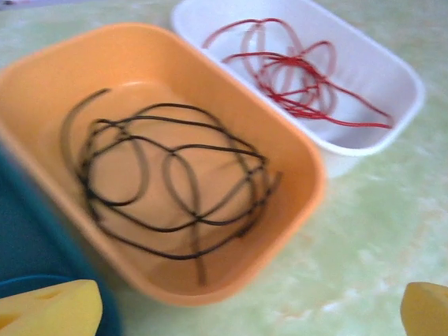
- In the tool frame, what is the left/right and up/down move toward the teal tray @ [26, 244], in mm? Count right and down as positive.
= -168, 81
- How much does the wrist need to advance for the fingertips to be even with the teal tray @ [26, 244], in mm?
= 105
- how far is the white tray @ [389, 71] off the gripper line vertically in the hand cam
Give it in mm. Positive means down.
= -14
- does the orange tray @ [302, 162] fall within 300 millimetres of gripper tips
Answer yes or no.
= Yes.
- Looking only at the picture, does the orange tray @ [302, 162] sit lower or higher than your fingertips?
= Higher.
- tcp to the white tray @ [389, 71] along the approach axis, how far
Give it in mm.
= 282
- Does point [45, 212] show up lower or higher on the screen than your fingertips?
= Higher.
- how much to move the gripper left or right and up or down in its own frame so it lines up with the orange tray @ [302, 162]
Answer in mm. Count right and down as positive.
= 40, 34
